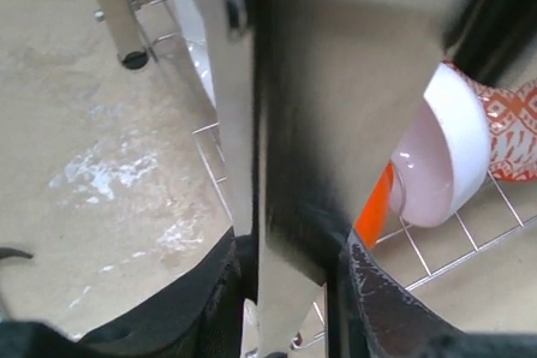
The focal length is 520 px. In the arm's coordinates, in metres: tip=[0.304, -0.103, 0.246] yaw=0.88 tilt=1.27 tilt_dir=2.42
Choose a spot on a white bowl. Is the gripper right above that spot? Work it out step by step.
White bowl: pixel (442, 153)
Spot straight below the gripper: (294, 236)
Error right in the picture: about 0.085 m
Error up in the picture: about 0.077 m
Picture right, in the arm's axes = (cos(yaw), sin(yaw)) = (cos(0.88), sin(0.88)) = (0.637, 0.771)
Picture up, in the arm's axes = (-sin(yaw), cos(yaw)) = (-0.771, 0.637)
Move = error right * picture right + error up * picture up = 0.085 * (0.637, 0.771) + 0.077 * (-0.771, 0.637) = (-0.005, 0.115) m
Goal = tip + move = (0.304, -0.103) + (-0.005, 0.115) = (0.299, 0.012) m
Length of the move = sqrt((-0.005)^2 + 0.115^2) = 0.115 m
Lined up (within 0.02 m)? 0.115 >= 0.02, so no
